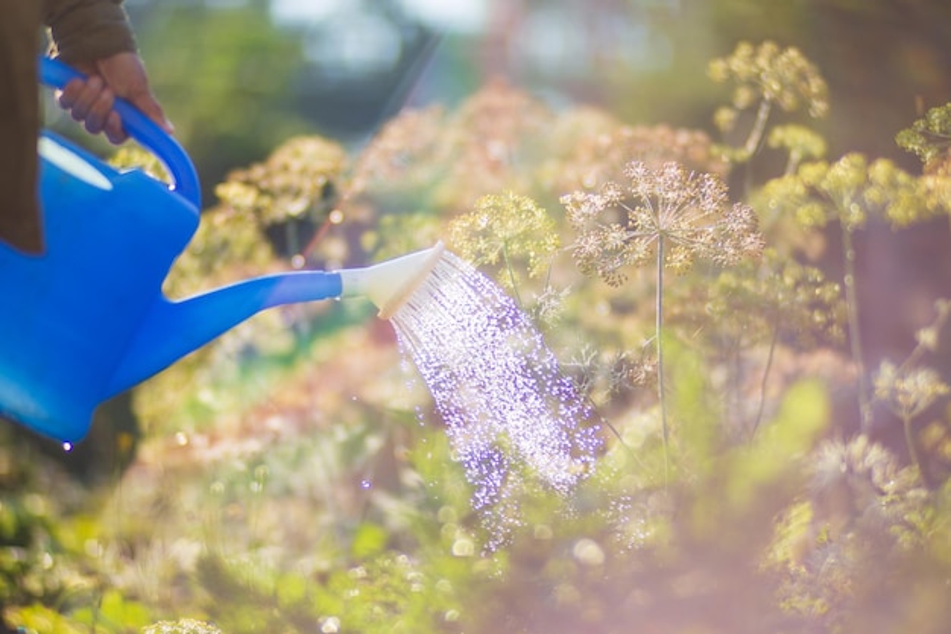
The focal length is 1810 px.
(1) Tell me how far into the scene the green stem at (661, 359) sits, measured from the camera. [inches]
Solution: 66.2
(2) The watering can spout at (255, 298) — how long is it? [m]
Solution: 0.275
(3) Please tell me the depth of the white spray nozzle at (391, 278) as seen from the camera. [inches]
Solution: 57.3
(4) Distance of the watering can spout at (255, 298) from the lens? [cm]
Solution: 141.9
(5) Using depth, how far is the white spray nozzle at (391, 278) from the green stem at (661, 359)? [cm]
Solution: 33.8
